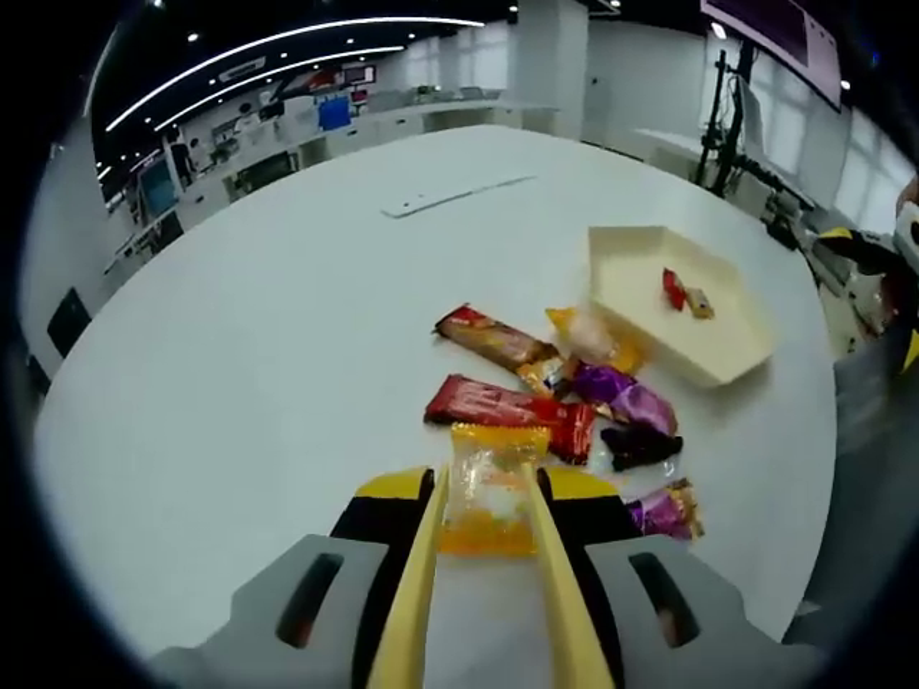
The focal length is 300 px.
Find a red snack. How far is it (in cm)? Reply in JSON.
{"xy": [467, 401], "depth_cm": 17.1}
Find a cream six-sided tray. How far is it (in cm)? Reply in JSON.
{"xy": [710, 352], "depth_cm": 20.1}
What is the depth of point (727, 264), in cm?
25.0
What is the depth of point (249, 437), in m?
0.160
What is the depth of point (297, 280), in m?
0.280
